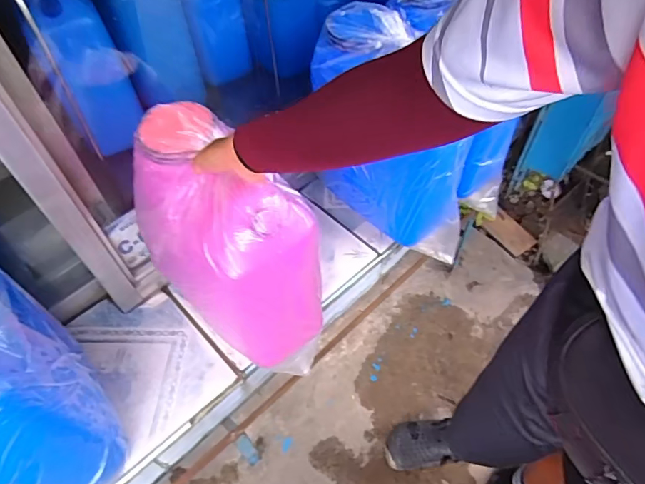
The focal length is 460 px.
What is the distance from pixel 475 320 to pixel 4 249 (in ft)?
4.005

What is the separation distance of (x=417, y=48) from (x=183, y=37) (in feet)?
3.214

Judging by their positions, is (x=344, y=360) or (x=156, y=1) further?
(x=344, y=360)

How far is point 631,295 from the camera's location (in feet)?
1.136

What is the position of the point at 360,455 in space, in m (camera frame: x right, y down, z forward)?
(0.095, 0.528, 1.143)

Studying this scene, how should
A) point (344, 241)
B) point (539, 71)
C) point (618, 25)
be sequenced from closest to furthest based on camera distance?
point (618, 25)
point (539, 71)
point (344, 241)

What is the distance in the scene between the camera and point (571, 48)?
0.258 metres

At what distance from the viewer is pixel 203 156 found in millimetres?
594

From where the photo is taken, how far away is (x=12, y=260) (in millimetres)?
1048

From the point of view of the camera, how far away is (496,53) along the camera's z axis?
0.291m

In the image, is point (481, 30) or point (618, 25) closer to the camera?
point (618, 25)

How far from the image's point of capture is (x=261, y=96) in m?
1.396

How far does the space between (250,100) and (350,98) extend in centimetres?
100.2

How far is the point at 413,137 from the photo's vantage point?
1.401ft

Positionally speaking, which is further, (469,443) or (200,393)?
(200,393)

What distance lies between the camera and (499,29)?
0.283m

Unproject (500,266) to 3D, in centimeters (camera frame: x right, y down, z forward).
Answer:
(56.3, 7.8, 146.0)

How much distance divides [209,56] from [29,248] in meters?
0.651

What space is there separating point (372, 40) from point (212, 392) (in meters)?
0.705

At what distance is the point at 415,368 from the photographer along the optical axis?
4.171ft

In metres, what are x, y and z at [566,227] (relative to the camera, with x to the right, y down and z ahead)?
(0.781, -0.047, 1.479)

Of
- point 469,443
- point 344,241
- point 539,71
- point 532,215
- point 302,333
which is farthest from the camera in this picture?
point 532,215

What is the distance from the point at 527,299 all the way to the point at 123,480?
3.745 feet
